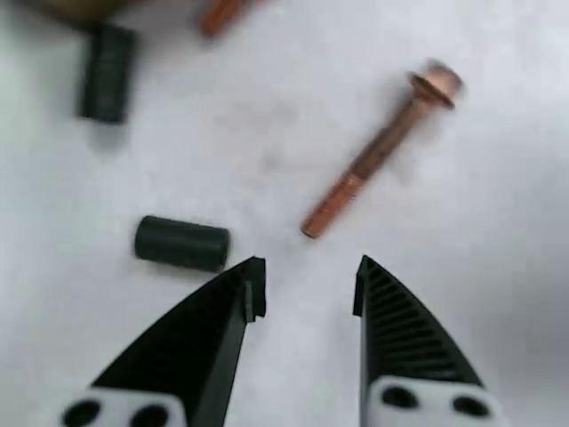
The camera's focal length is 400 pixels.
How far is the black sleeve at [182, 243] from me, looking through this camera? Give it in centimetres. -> approx. 15.6 centimetres
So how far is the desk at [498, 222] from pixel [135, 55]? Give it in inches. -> approx. 6.2 inches
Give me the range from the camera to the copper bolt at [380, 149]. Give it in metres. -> approx. 0.151 metres
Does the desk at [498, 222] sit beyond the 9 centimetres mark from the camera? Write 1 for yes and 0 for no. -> 1
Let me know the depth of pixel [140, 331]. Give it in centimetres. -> approx. 18.0 centimetres
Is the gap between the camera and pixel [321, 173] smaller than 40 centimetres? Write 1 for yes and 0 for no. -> 1
